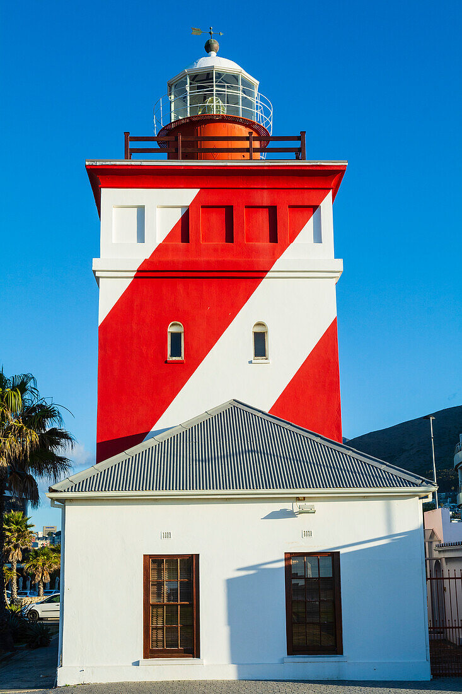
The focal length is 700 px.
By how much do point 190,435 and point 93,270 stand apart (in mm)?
5766

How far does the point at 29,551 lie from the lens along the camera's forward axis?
46250 mm

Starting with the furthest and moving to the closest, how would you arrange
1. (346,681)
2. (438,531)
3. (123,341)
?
(438,531), (123,341), (346,681)

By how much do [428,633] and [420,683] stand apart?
0.99m

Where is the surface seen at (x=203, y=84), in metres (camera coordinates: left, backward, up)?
(0.89, -22.55, 8.42)

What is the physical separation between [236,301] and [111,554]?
25.9 ft

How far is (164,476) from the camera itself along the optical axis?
45.5 feet

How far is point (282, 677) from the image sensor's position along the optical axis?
42.3 ft

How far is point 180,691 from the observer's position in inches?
474

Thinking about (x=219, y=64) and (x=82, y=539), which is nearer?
(x=82, y=539)

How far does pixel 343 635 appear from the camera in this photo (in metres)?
13.2

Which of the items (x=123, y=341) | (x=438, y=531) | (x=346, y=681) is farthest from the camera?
(x=438, y=531)

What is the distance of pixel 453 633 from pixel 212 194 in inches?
513

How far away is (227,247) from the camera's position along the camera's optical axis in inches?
749

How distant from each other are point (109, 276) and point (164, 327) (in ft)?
6.50

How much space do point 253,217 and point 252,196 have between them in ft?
1.87

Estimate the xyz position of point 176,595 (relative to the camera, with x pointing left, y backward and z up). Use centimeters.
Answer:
(103, -1321, -468)

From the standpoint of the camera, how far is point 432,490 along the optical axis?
44.2 feet

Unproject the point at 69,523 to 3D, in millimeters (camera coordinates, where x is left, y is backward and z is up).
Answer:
(3098, -13469, -3382)

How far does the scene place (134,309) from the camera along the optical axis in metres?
18.5

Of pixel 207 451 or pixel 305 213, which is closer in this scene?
pixel 207 451

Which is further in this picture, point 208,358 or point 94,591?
point 208,358

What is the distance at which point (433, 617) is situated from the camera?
20125mm
